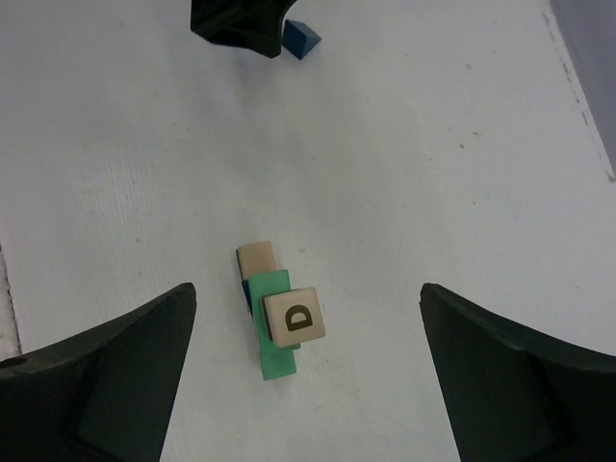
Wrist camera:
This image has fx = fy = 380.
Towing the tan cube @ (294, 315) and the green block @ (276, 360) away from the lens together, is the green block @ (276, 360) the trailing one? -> No
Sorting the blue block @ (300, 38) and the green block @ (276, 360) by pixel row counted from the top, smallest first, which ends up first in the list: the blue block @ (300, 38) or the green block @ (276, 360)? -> The blue block
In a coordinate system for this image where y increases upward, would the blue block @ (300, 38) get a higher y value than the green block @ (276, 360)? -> Yes
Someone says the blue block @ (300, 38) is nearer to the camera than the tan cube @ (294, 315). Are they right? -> No
